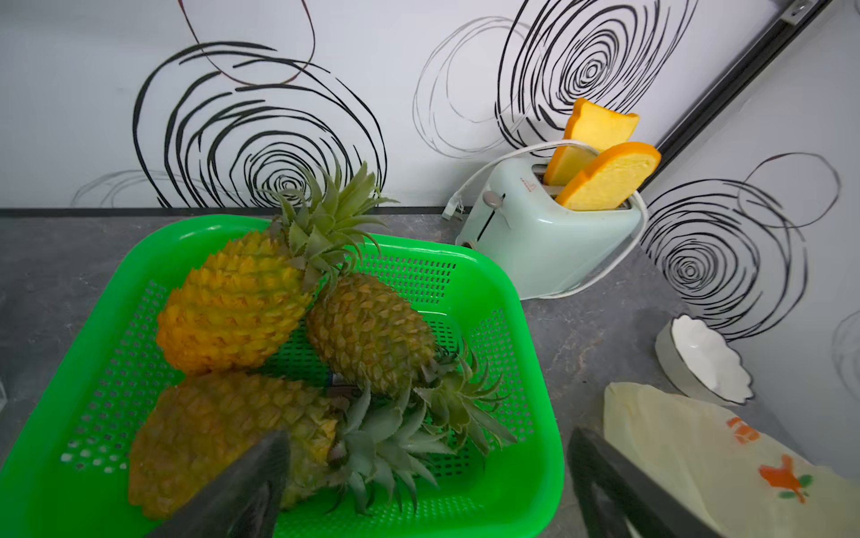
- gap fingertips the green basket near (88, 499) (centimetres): 25
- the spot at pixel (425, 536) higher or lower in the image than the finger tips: lower
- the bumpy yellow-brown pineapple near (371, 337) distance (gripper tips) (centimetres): 19
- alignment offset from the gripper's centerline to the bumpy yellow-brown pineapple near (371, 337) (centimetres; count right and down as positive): (-5, 9)
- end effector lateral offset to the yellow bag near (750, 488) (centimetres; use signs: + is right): 28
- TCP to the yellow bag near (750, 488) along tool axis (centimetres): 9
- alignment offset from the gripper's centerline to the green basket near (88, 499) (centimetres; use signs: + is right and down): (-21, 12)
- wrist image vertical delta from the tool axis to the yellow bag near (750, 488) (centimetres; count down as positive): 19
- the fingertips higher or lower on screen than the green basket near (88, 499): higher
